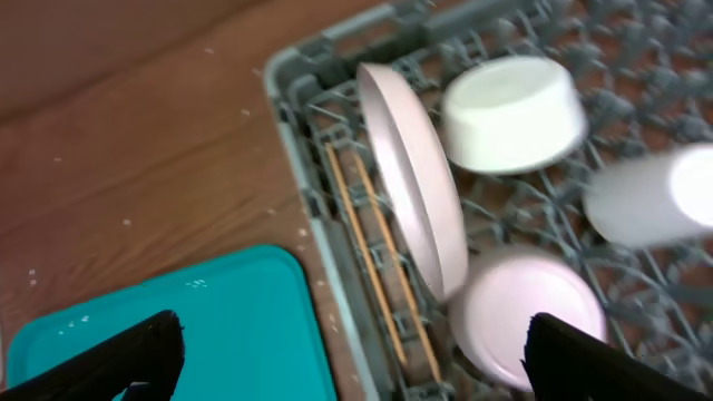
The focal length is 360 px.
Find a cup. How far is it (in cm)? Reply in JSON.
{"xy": [656, 195], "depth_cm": 24.8}
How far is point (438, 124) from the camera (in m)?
0.399
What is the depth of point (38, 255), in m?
0.498
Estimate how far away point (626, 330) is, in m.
0.329
